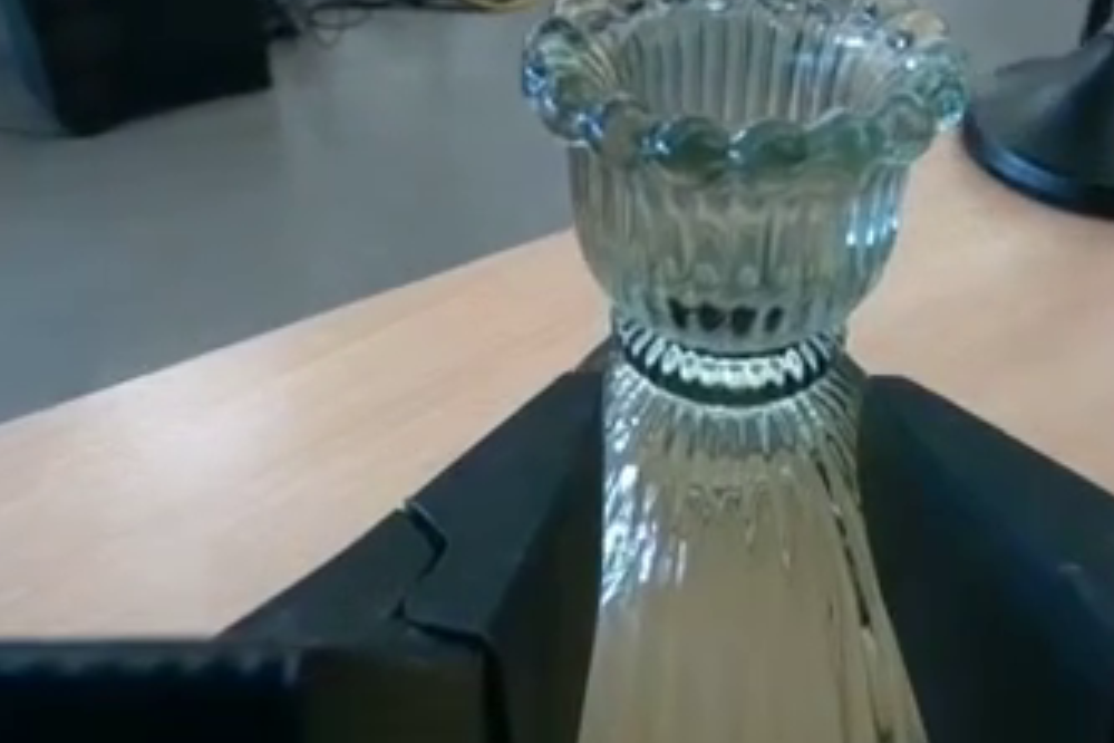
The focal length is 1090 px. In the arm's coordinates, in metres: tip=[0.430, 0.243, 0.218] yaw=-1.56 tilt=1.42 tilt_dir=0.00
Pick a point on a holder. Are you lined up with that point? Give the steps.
Holder: pixel (737, 343)
Where the gripper would land if lowered vertically: (738, 420)
Gap right in the picture ≈ -0.002 m
Gap up in the picture ≈ -0.006 m (measured parallel to the ground, though from here the point appears above the landing spot)
Picture right, in the arm's axes = (cos(yaw), sin(yaw)) = (cos(-1.56), sin(-1.56)) = (0.011, -1.000)
Picture up, in the arm's axes = (-sin(yaw), cos(yaw)) = (1.000, 0.011)
Move = gap right · picture right + gap up · picture up = -0.002 · (0.011, -1.000) + (-0.006) · (1.000, 0.011) = (-0.006, 0.002) m
Target = tip + move = (0.430, 0.243) + (-0.006, 0.002) = (0.424, 0.245) m
Length of the move = √((-0.006)² + 0.002²) = 0.006 m
Lined up (within 0.02 m)? 0.006 < 0.02, so yes
